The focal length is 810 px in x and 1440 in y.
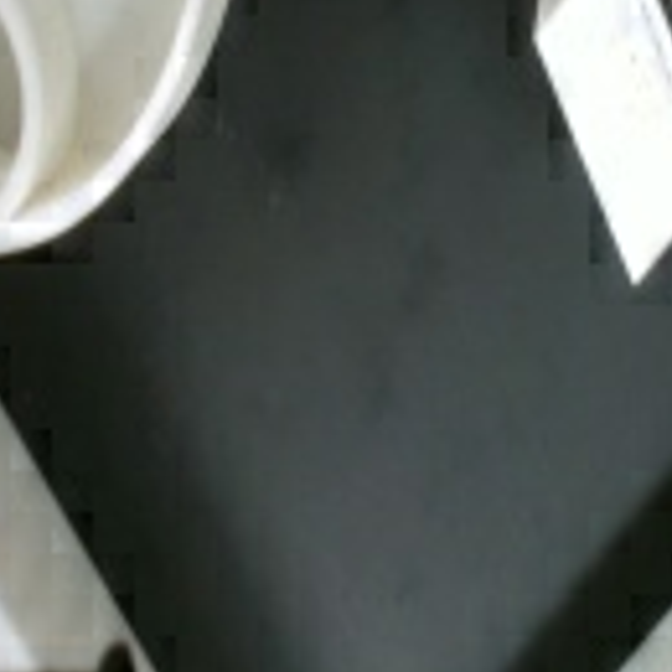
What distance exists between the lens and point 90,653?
0.202 meters

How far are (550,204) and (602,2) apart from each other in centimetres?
4.6

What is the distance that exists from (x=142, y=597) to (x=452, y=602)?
0.259ft

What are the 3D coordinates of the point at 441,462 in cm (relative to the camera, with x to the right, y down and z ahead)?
(2.6, 1.8, 20.3)

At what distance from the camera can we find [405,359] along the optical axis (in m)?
0.199

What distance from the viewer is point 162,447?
0.208m

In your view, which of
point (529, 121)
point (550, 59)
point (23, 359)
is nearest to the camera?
point (550, 59)

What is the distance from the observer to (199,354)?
20.3cm

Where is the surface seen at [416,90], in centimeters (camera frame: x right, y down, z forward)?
(1.8, -3.2, 18.7)

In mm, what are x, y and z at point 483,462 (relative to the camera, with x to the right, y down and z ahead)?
(37, 18, 202)

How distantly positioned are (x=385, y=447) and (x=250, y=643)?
0.152 ft

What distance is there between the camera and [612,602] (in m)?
0.206

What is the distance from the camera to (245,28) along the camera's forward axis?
18.8 centimetres

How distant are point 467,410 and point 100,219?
0.091 m

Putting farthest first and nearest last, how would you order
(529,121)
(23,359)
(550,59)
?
(23,359) > (529,121) > (550,59)

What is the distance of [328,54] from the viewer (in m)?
0.187

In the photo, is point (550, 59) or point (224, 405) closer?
point (550, 59)

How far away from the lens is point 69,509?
21.3 centimetres

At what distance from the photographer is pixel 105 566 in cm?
21.5

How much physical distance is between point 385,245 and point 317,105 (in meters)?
0.024

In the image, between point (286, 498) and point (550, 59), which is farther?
point (286, 498)

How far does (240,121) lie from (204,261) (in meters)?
0.021
